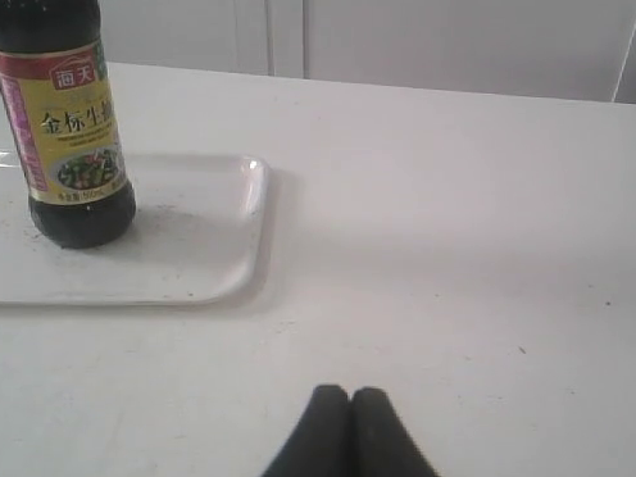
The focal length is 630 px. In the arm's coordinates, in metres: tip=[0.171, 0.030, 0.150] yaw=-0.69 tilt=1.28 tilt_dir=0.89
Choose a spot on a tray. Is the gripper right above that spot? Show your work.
Tray: pixel (217, 255)
Spot straight below the gripper: below the image
Gap right in the image ≈ -0.089 m
Gap up in the image ≈ 0.273 m
Image right, in the arm's axes = (cos(yaw), sin(yaw)) = (cos(-0.69), sin(-0.69)) = (0.771, -0.637)
Image up, in the arm's axes = (-sin(yaw), cos(yaw)) = (0.637, 0.771)
Move = gap right × image right + gap up × image up = -0.089 × (0.771, -0.637) + 0.273 × (0.637, 0.771) = (0.105, 0.267) m
New position = tip + move = (0.171, 0.030) + (0.105, 0.267) = (0.276, 0.297) m
Length of the move = √(0.105² + 0.267²) = 0.287 m
Lined up (within 0.02 m)? 0.287 ≥ 0.02, so no
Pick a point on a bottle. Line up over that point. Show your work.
Bottle: pixel (63, 128)
Spot straight below the gripper: below the image
Gap right in the image ≈ -0.169 m
Gap up in the image ≈ 0.277 m
Image right, in the arm's axes = (cos(yaw), sin(yaw)) = (cos(-0.69), sin(-0.69)) = (0.771, -0.637)
Image up, in the arm's axes = (-sin(yaw), cos(yaw)) = (0.637, 0.771)
Move = gap right × image right + gap up × image up = -0.169 × (0.771, -0.637) + 0.277 × (0.637, 0.771) = (0.046, 0.321) m
New position = tip + move = (0.171, 0.030) + (0.046, 0.321) = (0.217, 0.351) m
Length of the move = √(0.046² + 0.321²) = 0.324 m
Lined up before the move (within 0.02 m)? 0.324 ≥ 0.02, so no
